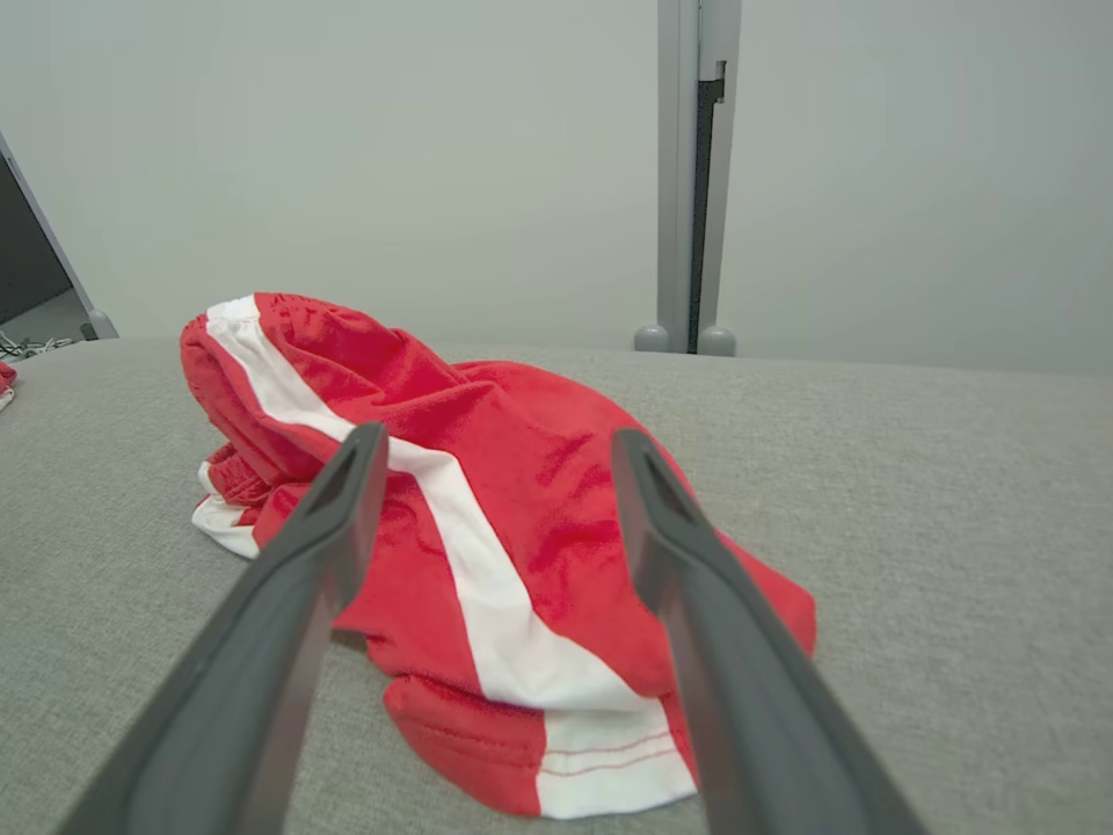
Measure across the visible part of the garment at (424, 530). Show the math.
Physical size ≈ 17.6 cm
Edge pixels: (391, 330), (469, 792)
Apparent size = √((469 - 391)² + (792 - 330)²) = 469 px
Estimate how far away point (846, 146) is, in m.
0.485
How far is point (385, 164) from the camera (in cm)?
64.4
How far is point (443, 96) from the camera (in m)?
0.581
